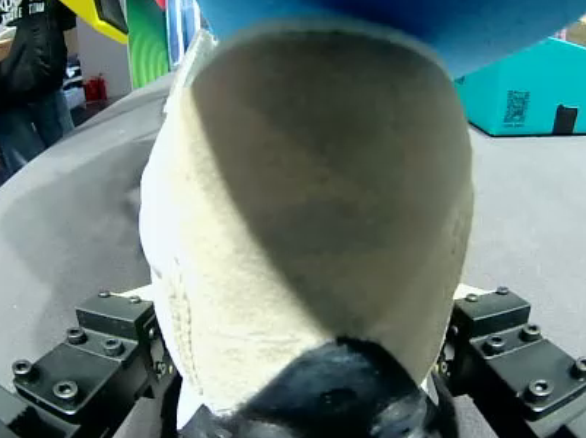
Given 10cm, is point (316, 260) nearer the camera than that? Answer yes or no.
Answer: Yes
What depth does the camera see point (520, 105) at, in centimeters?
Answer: 29.1cm.
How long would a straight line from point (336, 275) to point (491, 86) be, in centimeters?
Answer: Roughly 37.7cm.
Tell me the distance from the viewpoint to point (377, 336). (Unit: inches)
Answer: Its depth is about 2.2in.
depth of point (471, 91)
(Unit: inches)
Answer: Approximately 13.5in.
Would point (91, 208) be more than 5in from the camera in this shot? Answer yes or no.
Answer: Yes
